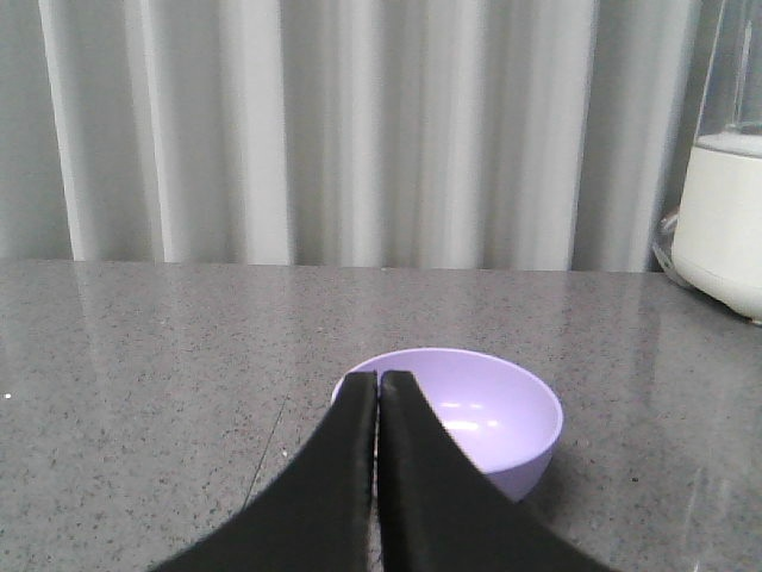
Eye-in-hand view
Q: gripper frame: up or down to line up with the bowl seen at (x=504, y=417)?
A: down
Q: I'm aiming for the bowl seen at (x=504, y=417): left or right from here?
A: right
